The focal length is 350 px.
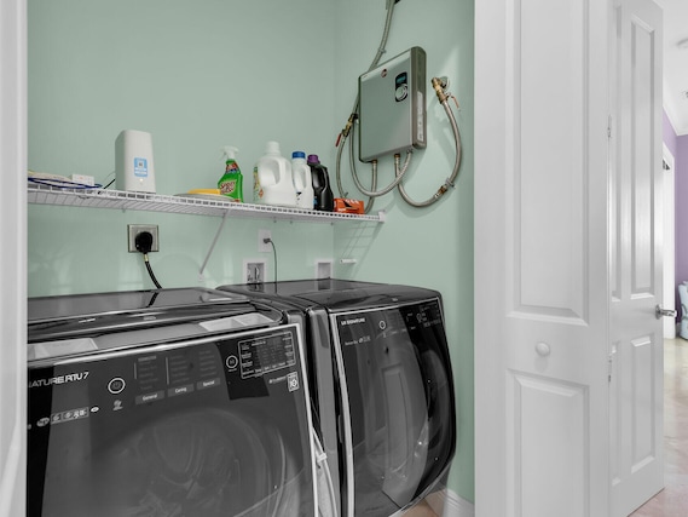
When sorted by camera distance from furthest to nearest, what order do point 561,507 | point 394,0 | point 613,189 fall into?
1. point 394,0
2. point 613,189
3. point 561,507

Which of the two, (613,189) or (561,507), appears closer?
(561,507)

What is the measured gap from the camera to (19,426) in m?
0.48

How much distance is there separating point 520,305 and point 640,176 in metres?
1.06

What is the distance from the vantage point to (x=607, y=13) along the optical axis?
1173 millimetres

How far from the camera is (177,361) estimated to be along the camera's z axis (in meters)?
0.84

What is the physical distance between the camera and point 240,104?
1.85 m

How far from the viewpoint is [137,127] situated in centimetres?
152

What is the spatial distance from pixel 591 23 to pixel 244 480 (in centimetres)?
176

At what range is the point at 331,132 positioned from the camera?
7.52 feet

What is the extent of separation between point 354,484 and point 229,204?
1137 mm

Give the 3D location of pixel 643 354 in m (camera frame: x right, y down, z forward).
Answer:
(1.45, 0.46, 1.76)

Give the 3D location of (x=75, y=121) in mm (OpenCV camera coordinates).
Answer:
(-1098, -558, 1379)

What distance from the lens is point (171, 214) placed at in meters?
1.60

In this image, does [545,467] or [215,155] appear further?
[215,155]

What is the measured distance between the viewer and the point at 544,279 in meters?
1.30

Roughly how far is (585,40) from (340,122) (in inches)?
53.1

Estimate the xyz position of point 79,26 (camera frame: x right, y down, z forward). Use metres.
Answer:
(-1.08, -0.95, 1.38)

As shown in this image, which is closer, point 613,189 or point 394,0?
point 613,189

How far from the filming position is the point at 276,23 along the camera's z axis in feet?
6.55

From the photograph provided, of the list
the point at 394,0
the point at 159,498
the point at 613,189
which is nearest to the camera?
the point at 159,498

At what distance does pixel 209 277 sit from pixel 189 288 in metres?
0.17

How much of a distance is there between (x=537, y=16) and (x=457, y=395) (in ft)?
5.17
